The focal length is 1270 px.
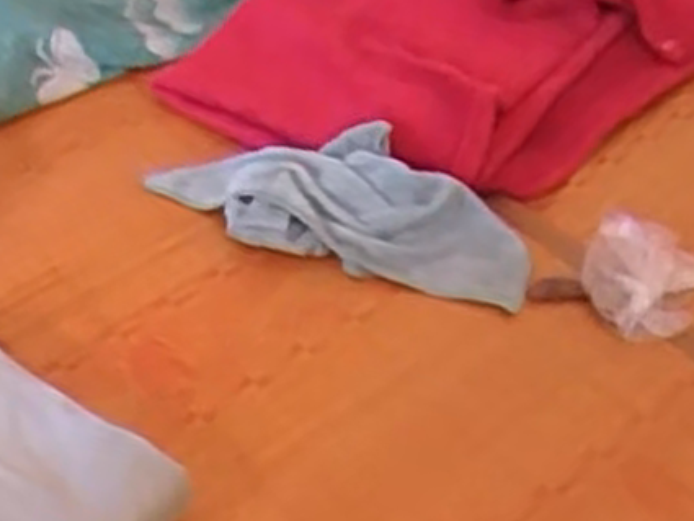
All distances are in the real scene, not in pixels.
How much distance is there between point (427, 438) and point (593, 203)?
28.3cm

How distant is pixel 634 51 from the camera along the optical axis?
1.147 meters

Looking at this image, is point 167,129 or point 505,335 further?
point 167,129

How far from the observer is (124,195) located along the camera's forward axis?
1047mm

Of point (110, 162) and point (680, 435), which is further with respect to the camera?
point (110, 162)

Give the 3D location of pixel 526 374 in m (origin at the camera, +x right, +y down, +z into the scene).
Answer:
(0.130, 0.083, 0.929)

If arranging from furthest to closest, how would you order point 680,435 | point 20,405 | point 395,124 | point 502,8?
point 502,8 > point 395,124 > point 680,435 > point 20,405

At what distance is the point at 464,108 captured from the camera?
106.2cm

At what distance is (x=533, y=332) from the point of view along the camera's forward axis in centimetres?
95.2

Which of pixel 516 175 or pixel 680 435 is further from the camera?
pixel 516 175

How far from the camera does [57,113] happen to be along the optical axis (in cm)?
111.2

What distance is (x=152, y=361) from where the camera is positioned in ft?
3.018

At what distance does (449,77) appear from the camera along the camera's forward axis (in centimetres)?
108.4

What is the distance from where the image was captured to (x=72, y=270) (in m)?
0.987

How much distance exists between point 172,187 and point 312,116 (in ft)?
0.451

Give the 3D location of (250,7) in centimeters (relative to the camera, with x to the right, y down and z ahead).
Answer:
(-8.9, -23.4, 116.9)

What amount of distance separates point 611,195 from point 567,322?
16.4cm

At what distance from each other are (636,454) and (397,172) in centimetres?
27.9

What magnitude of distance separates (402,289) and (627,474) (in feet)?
0.705

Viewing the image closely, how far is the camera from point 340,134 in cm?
102.2

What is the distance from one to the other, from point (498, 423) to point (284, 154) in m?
0.285

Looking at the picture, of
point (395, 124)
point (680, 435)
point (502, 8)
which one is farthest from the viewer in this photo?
point (502, 8)

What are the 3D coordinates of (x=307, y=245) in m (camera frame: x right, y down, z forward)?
(-0.030, -0.011, 0.982)
